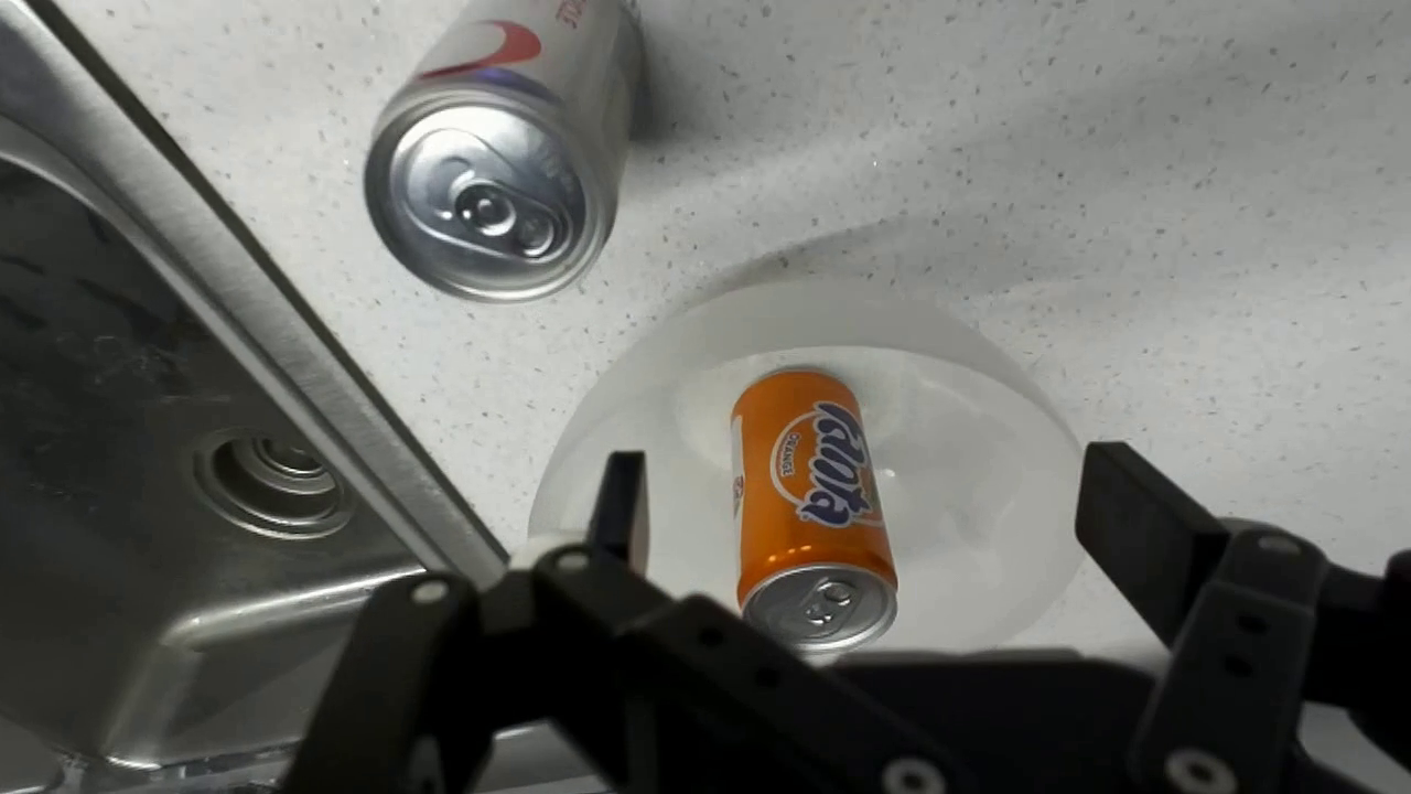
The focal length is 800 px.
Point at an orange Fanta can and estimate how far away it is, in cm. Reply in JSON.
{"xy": [809, 497], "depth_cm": 28.4}
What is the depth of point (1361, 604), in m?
0.107
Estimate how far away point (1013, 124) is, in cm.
27.7
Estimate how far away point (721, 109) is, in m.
0.273
